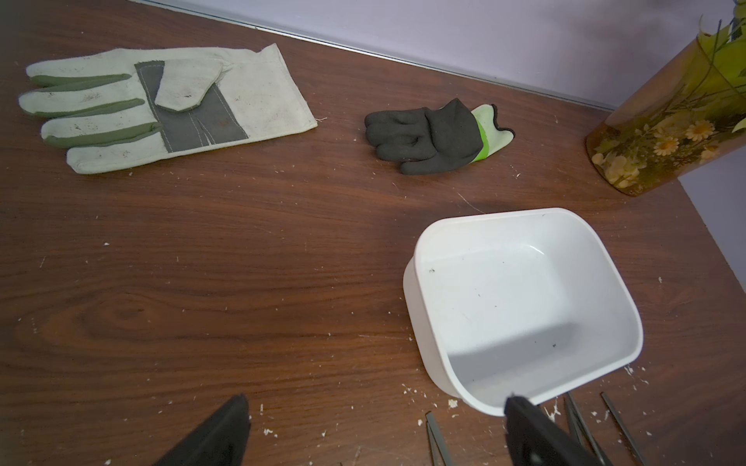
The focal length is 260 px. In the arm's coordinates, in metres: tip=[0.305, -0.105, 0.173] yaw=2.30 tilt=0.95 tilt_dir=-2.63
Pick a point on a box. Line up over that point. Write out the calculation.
Box: pixel (516, 306)
Where the gripper would land: (323, 394)
Offset right in the picture ≈ 0.223 m
Offset up in the picture ≈ 0.086 m
Picture right, in the arm's axes = (cos(yaw), sin(yaw)) = (cos(2.30), sin(2.30)) = (-0.666, 0.746)
Picture up, in the arm's axes = (-sin(yaw), cos(yaw)) = (-0.746, -0.666)
Move = offset right × picture right + offset up × picture up = 0.223 × (-0.666, 0.746) + 0.086 × (-0.746, -0.666) = (-0.213, 0.109) m
Goal = tip + move = (0.305, -0.105) + (-0.213, 0.109) = (0.092, 0.004) m
Length of the move = √((-0.213)² + 0.109²) = 0.239 m
Lined up before the move (within 0.02 m)? 0.239 ≥ 0.02, so no
